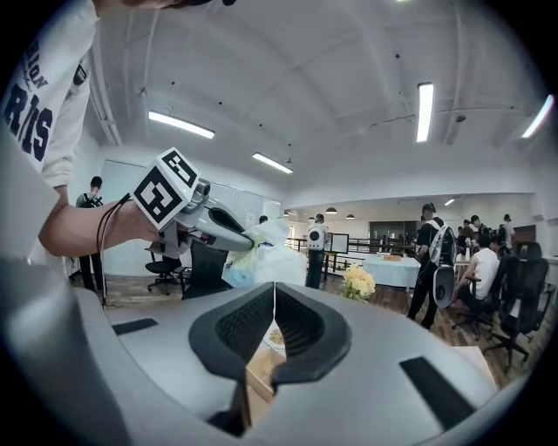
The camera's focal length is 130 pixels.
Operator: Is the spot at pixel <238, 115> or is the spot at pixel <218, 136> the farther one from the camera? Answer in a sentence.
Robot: Between the spot at pixel <218, 136> and the spot at pixel <238, 115>, the one that lies farther from the camera is the spot at pixel <218, 136>.
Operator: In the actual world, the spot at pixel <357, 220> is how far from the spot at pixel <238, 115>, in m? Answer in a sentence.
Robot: Measured in 3D, the distance from the spot at pixel <357, 220> to the spot at pixel <238, 115> is 6.38 m.
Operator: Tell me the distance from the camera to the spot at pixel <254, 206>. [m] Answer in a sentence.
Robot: From the viewpoint of this photo, the spot at pixel <254, 206> is 4.12 m away.
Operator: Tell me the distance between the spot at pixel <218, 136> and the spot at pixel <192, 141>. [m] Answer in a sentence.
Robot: The segment joining the spot at pixel <218, 136> and the spot at pixel <192, 141> has a length of 0.70 m.
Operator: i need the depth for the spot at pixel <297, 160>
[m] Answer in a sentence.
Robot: The estimated depth of the spot at pixel <297, 160> from the camera is 4.11 m.
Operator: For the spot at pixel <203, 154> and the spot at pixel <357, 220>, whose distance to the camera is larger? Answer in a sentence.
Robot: As for the spot at pixel <203, 154> and the spot at pixel <357, 220>, the farther away is the spot at pixel <357, 220>.
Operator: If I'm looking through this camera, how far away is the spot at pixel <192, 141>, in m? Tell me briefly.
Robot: The spot at pixel <192, 141> sits 2.75 m from the camera.
